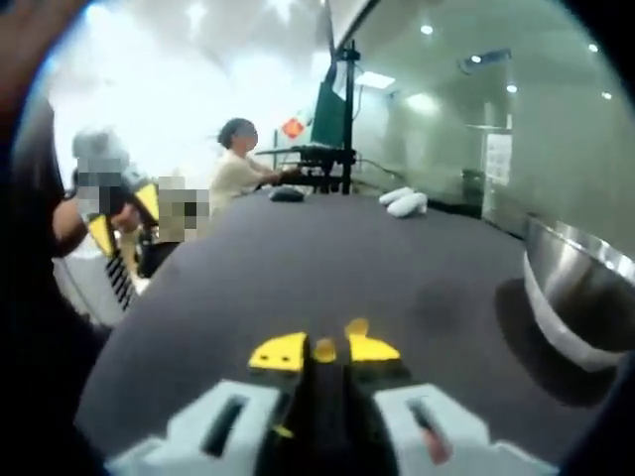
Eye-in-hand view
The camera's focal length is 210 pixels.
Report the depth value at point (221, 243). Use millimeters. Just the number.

270

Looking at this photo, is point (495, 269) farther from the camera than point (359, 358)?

yes

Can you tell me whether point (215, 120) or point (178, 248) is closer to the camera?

point (178, 248)

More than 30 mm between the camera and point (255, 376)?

yes

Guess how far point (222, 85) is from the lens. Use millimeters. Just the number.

2767

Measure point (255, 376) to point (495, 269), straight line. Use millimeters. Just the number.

304

